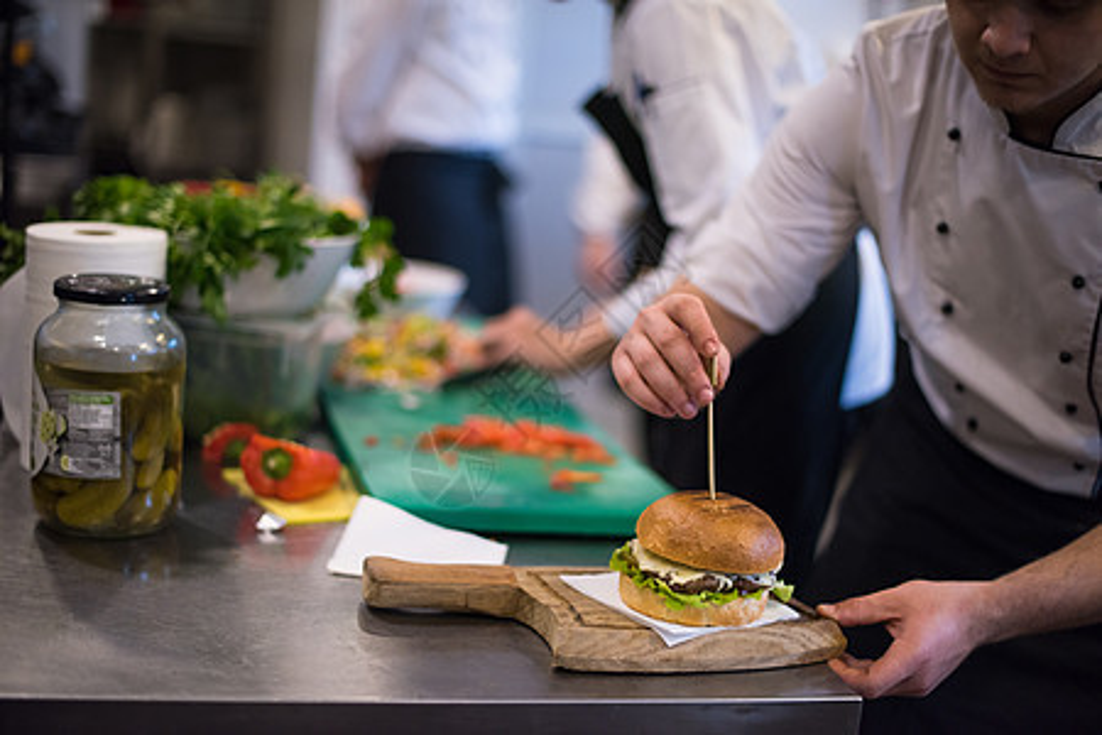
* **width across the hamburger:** 0.1 m
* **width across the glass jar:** 0.1 m
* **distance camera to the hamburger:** 1.3 m
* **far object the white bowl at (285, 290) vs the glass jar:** the white bowl
